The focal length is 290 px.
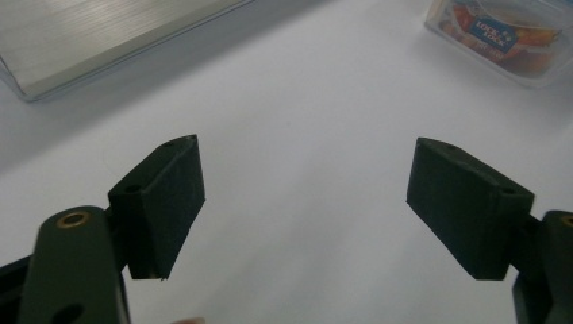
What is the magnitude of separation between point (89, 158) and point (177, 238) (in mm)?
138

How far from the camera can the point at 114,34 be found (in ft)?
0.741

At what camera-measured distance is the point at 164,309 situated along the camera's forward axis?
0.477 ft

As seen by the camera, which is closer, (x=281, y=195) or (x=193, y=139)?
(x=193, y=139)

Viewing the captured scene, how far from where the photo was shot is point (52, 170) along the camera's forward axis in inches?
7.09

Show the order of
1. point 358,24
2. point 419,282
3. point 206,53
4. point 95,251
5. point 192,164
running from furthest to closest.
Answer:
point 358,24 → point 206,53 → point 419,282 → point 192,164 → point 95,251

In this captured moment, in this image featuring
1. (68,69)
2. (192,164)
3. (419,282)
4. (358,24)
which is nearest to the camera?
(192,164)

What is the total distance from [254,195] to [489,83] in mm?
219

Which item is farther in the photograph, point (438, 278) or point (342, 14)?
point (342, 14)

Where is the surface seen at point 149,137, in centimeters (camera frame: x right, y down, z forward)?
(-9.3, -1.7, 19.7)

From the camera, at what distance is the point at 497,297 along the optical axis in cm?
15.7

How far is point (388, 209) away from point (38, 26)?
29.2 cm

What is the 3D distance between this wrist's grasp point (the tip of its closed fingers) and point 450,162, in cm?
4.9

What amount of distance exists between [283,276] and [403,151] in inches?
4.61

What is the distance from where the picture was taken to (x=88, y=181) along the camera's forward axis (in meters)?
0.178

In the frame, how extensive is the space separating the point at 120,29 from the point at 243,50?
9.7 centimetres

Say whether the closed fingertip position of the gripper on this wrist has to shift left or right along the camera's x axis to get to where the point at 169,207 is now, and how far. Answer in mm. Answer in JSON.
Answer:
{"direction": "left", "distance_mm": 38}

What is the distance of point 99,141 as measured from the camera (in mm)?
193

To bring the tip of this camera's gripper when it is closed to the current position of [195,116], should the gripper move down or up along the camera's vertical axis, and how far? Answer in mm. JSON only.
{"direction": "up", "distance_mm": 28}

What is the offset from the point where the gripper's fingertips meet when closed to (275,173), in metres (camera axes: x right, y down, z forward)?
(-0.012, 0.012, 0.081)

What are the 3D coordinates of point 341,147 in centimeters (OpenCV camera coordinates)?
(3.7, -1.0, 20.2)

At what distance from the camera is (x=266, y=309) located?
14.8 cm

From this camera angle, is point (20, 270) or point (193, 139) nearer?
point (20, 270)

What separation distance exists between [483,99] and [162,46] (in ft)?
0.871

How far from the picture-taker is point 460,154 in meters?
0.091

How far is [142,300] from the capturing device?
147mm

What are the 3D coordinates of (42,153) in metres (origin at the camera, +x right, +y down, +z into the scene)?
(-0.156, -0.006, 0.186)
